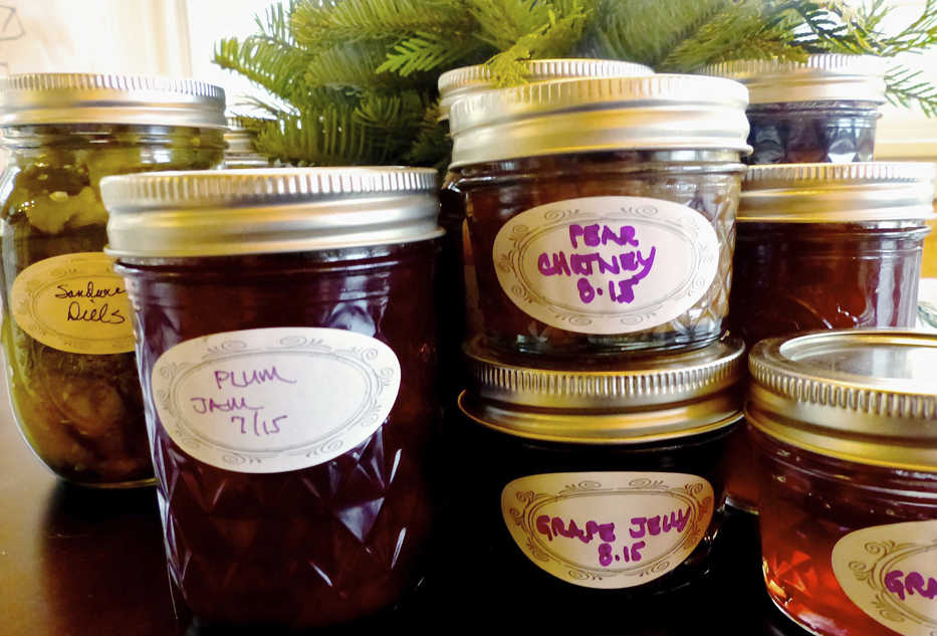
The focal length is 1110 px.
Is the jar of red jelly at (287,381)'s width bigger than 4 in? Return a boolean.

False

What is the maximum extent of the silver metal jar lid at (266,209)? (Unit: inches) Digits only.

2.7

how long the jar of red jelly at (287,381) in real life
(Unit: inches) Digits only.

3.9

